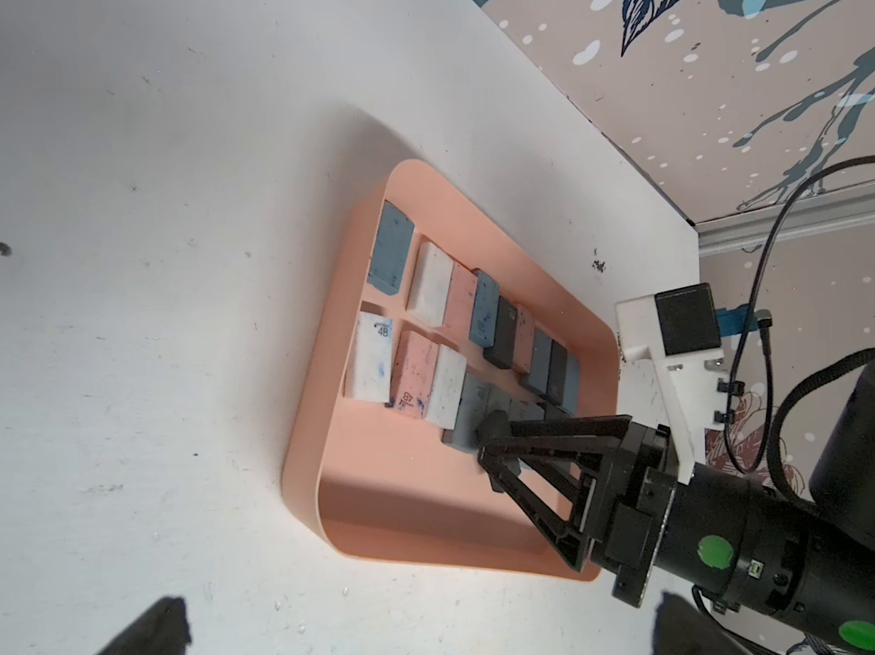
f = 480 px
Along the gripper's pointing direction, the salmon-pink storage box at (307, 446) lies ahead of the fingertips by 4.4 in.
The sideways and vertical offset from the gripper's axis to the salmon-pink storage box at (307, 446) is 1.9 in left and 1.9 in down.
